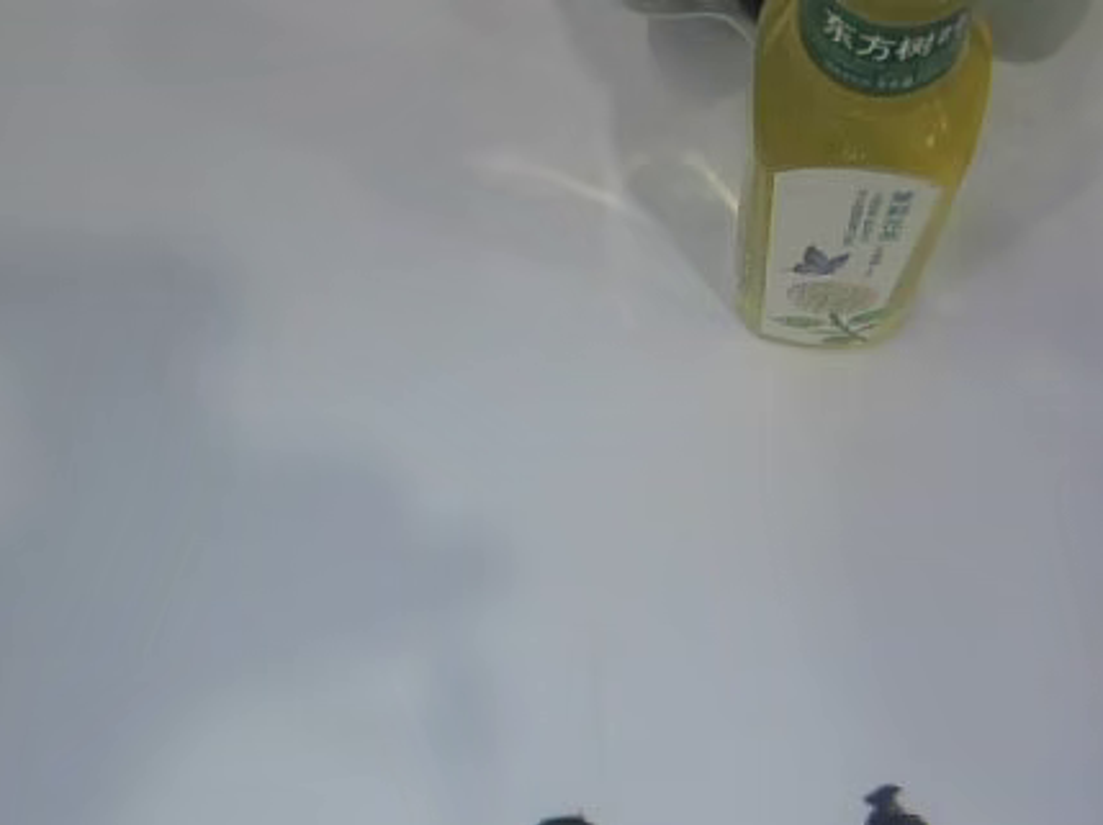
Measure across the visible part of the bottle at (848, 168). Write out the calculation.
Actual size ≈ 5.5 cm
Endpoints: (751, 158), (960, 180)
Size in the image = √((960 - 751)² + (180 - 158)²) = 210 px
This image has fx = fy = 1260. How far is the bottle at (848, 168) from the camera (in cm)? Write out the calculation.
Depth = focal length × actual size / size in the image = 1260 × 5.5 / 210 = 33.0 cm
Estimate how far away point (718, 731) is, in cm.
42.3
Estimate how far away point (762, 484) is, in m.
0.44
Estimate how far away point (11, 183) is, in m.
0.46
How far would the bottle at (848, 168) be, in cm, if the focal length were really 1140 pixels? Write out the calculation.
Depth = focal length × actual size / size in the image = 1140 × 5.5 / 210 = 29.9 cm
